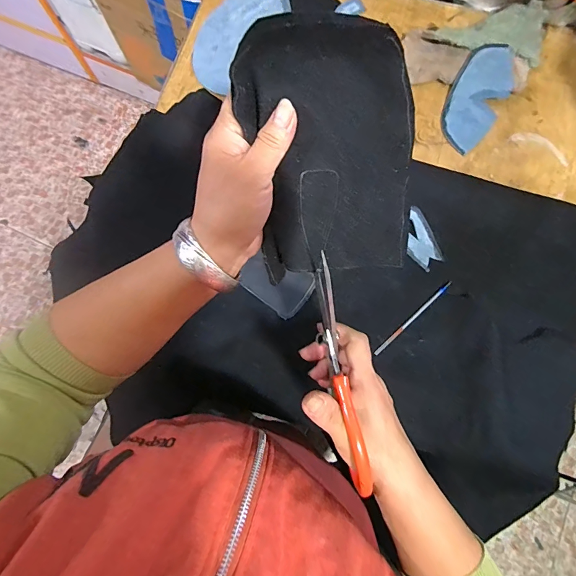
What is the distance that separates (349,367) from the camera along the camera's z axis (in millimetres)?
298

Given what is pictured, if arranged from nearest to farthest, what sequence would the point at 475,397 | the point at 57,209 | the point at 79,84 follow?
the point at 475,397, the point at 57,209, the point at 79,84

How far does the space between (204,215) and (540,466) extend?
0.459 m

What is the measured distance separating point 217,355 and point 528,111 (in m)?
0.531

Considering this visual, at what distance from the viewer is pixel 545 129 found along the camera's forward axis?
0.513 m

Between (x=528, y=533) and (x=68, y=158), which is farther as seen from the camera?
(x=68, y=158)

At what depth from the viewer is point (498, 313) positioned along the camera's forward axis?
449mm

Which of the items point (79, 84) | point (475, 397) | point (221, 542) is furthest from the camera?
point (79, 84)

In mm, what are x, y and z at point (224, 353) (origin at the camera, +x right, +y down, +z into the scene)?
(-76, 79, 456)

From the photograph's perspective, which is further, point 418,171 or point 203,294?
point 418,171

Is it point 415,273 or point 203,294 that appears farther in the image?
point 415,273

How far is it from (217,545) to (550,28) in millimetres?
755

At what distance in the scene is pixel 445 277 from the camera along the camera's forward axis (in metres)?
0.465

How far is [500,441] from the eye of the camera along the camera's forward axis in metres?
0.418

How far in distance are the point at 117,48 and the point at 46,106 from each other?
0.413 m

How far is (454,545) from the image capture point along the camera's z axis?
0.284 metres

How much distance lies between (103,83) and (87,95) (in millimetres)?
89

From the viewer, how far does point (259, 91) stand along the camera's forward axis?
24.3cm

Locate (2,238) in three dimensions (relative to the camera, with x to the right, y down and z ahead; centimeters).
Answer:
(-82.9, -14.5, 109.9)

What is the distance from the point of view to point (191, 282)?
0.863ft

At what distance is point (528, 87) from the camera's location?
1.713ft

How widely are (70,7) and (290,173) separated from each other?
1.087m

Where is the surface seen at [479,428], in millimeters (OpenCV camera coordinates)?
(211, 155, 417)
